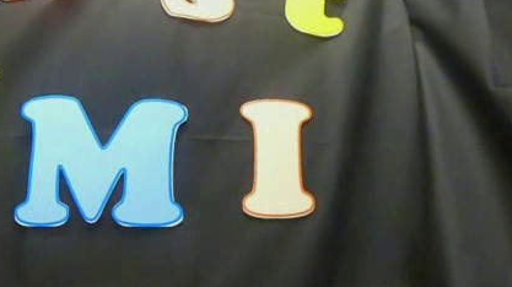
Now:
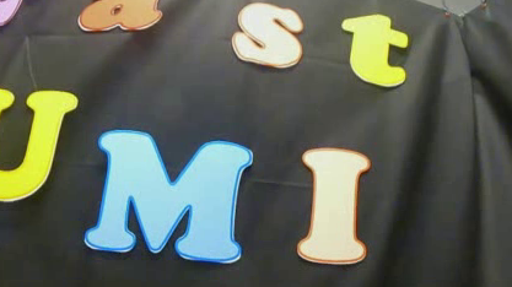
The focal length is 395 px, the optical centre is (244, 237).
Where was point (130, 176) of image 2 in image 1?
[58, 143]
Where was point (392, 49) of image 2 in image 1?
[328, 1]
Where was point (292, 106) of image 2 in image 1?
[227, 59]
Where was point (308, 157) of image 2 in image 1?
[246, 110]
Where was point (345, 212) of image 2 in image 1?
[289, 163]
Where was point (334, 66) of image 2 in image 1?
[269, 18]
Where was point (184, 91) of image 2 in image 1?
[111, 51]
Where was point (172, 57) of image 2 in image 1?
[97, 18]
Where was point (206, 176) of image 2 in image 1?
[139, 135]
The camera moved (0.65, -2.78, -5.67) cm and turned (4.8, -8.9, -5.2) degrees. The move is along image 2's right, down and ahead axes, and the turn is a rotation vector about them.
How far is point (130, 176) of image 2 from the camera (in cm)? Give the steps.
In image 1: (58, 143)
Lens distortion: too large to triangulate
Depth by eye ≈ 84.3 cm
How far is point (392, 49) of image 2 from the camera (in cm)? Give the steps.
In image 1: (328, 1)
Lens distortion: too large to triangulate
Depth by eye ≈ 96.6 cm
